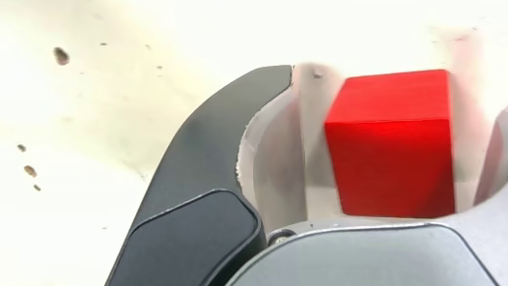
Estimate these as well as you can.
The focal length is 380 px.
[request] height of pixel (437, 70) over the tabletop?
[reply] 0.000 m
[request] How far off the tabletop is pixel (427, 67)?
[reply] 0.000 m
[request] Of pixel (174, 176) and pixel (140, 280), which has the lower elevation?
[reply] pixel (174, 176)
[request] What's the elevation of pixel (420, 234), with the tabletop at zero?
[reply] 0.099 m
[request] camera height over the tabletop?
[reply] 0.144 m
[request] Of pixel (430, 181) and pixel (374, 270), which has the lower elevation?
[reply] pixel (430, 181)
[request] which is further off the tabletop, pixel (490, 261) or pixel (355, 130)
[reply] pixel (490, 261)
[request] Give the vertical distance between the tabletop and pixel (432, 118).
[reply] 0.041 m
